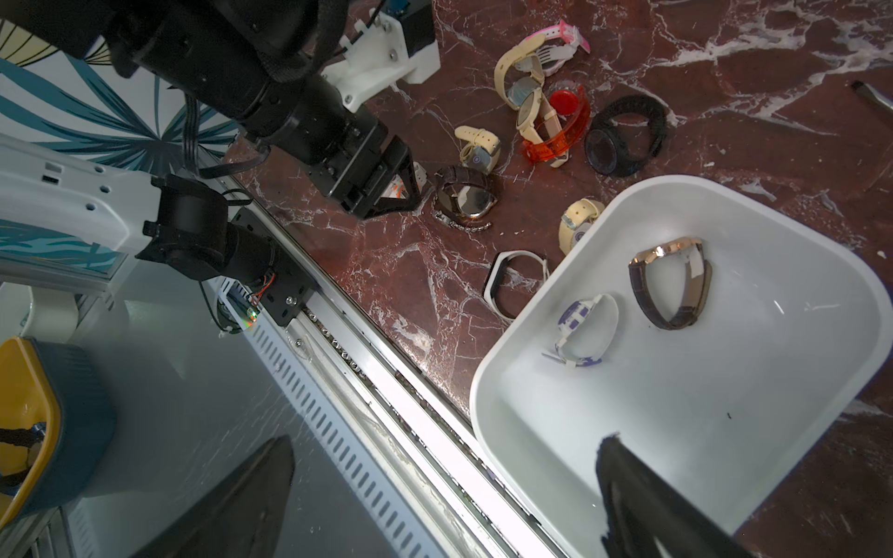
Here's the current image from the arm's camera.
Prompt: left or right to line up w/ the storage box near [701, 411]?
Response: Right.

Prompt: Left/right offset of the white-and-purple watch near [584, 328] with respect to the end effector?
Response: Right by 129 millimeters.

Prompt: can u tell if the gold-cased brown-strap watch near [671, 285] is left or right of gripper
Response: Right.

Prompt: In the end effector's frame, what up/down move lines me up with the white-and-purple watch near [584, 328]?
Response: Down by 78 millimeters.

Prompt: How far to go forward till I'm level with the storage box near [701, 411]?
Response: 111 millimeters.

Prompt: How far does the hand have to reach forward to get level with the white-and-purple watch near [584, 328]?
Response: 169 millimeters.

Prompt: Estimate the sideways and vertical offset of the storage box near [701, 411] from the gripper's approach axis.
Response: Right by 201 millimeters / down by 108 millimeters.

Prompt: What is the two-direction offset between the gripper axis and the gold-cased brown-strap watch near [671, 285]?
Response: Right by 196 millimeters / down by 39 millimeters.

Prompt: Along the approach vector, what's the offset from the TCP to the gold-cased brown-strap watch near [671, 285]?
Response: 173 millimeters.

